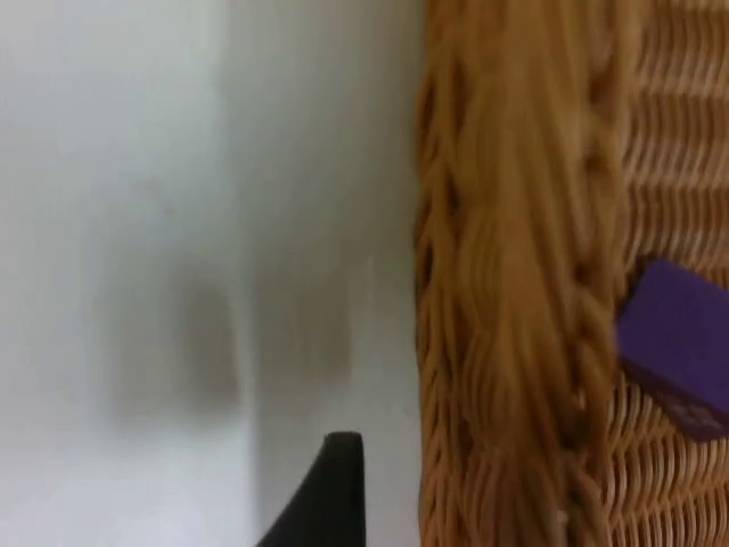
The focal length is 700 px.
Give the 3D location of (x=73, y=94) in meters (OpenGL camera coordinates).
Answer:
(-0.052, 0.034, -0.123)

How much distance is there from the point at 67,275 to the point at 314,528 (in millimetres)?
63

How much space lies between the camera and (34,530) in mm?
130

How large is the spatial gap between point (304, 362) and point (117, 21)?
0.076 m

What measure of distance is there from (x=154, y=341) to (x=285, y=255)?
32 millimetres

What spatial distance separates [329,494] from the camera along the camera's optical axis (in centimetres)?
12.8

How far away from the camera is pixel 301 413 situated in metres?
0.155

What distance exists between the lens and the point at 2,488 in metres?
0.126

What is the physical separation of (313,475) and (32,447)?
5.1 cm

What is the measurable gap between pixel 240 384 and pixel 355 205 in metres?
0.046

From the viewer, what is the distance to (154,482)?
14.0cm

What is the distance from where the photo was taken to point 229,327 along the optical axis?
0.472 ft

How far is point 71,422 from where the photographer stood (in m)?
0.131

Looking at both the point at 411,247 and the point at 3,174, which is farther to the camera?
the point at 411,247

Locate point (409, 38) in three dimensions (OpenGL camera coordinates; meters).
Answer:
(0.009, 0.055, -0.157)

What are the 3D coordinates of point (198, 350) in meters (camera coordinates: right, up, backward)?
(-0.034, -0.013, -0.141)

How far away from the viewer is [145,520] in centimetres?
14.0

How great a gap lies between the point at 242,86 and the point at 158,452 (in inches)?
2.93

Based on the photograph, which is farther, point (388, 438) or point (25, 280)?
point (388, 438)

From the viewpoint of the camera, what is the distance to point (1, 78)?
0.117 m
